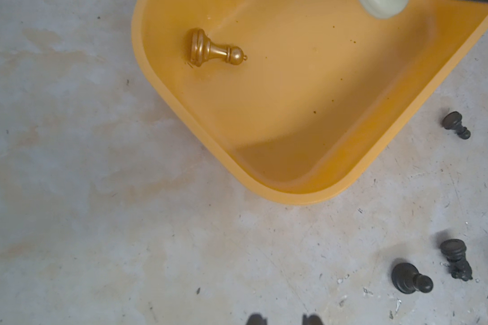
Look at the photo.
the gold pawn at (207, 50) approach depth from the fingertips (centimetres): 16.9
hand lateral shift for the black pawn at (407, 278) (centimetres; use signs: + is left): -9.7
Up/down (gripper camera) from the tool axis to the gold pawn at (207, 50): up
TCP lateral offset to the gold pawn at (207, 50) (centimetres; positive means left): 4.8
